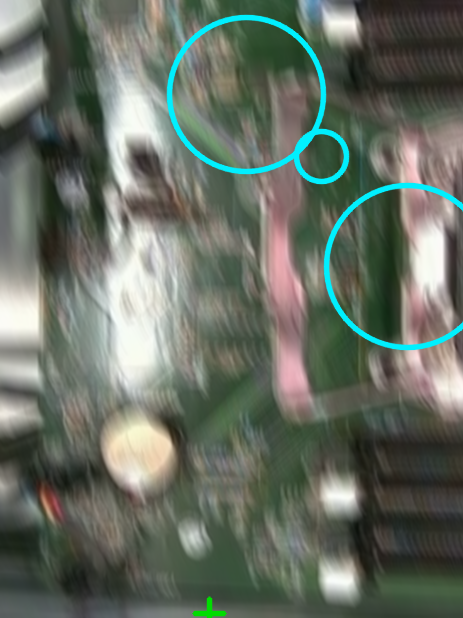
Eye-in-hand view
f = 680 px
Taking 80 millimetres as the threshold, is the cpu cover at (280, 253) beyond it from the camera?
yep
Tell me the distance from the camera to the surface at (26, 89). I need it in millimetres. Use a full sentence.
The camera sees the surface at (26, 89) at a depth of 208 millimetres.
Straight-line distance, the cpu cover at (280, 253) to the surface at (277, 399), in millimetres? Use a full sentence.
The surface at (277, 399) lies at a distance from the cpu cover at (280, 253) of about 39 millimetres.
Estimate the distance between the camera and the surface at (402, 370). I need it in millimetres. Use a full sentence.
Looking through the camera, the surface at (402, 370) is about 174 millimetres away.
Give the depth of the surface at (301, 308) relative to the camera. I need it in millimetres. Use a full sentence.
As far as I can tell, the surface at (301, 308) is 179 millimetres from the camera.
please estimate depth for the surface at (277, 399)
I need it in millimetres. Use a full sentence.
The picture puts the surface at (277, 399) at a depth of 181 millimetres.
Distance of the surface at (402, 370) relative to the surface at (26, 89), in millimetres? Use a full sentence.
The surface at (26, 89) and the surface at (402, 370) sit about 139 millimetres from each other.
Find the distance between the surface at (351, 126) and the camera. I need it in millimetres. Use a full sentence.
In this image, the depth of the surface at (351, 126) is roughly 178 millimetres.
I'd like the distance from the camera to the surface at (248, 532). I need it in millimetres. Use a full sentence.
From where the picture was taken, the surface at (248, 532) is about 183 millimetres away.
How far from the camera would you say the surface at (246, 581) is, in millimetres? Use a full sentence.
Along the camera's viewing axis, the surface at (246, 581) is 183 millimetres out.
